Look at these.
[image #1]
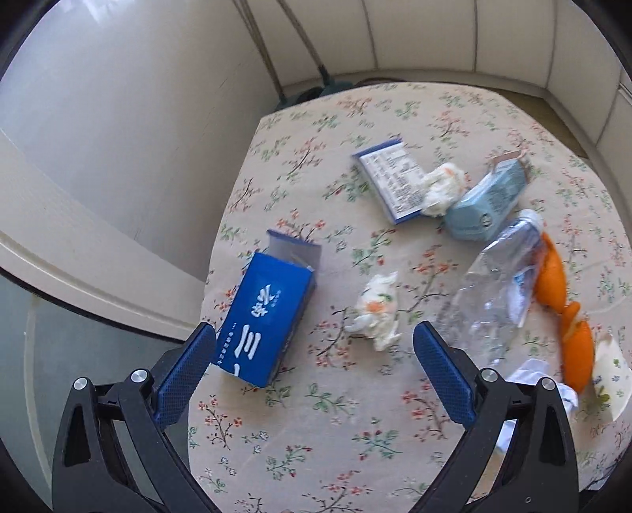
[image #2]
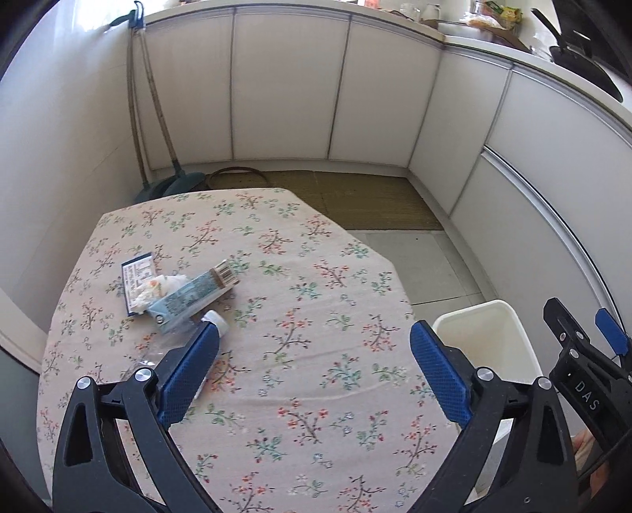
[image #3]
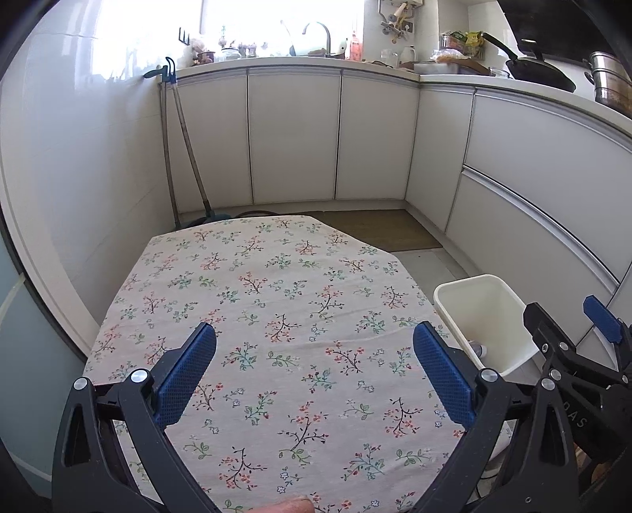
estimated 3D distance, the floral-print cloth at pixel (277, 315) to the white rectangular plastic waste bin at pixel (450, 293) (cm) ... 34.8
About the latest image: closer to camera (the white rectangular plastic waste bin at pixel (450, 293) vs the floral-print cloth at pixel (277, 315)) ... floral-print cloth
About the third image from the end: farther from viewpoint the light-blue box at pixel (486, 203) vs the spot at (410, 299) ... spot at (410, 299)
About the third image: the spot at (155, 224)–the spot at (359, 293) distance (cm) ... 85.0
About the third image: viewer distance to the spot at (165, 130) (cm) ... 70.0
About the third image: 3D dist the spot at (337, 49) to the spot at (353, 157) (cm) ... 81.1
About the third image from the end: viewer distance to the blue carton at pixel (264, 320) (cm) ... 18.6
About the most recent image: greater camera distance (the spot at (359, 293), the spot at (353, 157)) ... spot at (353, 157)
